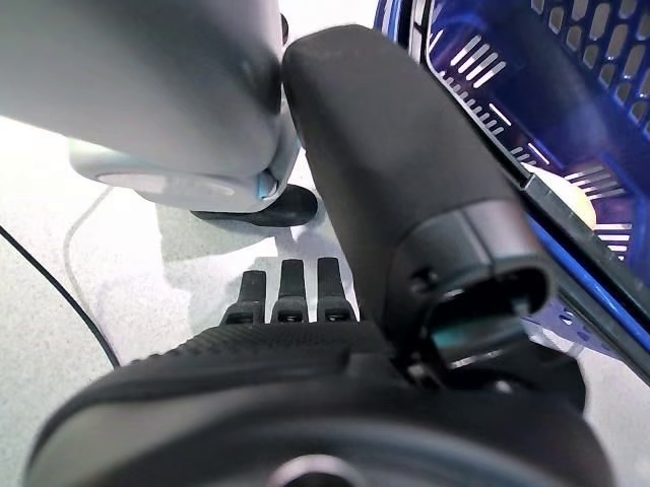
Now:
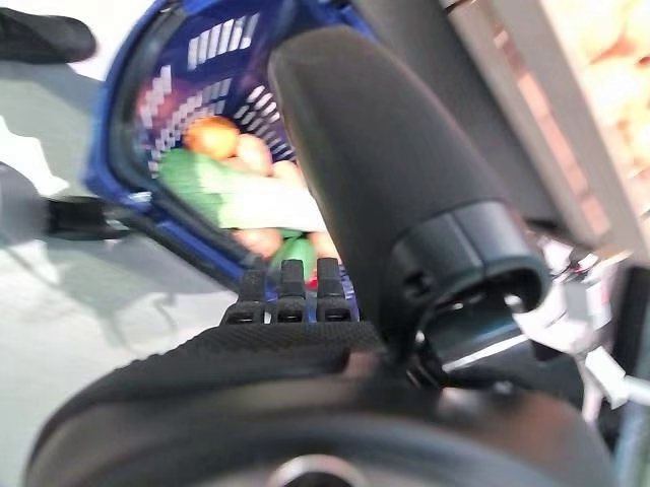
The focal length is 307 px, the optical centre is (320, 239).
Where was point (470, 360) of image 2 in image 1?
moved
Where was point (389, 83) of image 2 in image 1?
moved
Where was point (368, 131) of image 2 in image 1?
moved
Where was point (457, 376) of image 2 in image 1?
on the gripper
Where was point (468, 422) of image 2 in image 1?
on the gripper
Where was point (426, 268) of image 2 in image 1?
on the gripper
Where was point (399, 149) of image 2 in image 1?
moved
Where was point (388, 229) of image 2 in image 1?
on the gripper
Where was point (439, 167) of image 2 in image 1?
on the gripper
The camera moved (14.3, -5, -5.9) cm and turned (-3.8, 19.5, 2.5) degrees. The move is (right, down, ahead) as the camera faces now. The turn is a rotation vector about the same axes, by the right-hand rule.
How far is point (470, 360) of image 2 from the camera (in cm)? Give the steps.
Same point in image 1: it moved, so can't triangulate
Depth ≈ 5.6 cm
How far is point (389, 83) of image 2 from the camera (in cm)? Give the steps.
Same point in image 1: it moved, so can't triangulate
Depth ≈ 7.2 cm
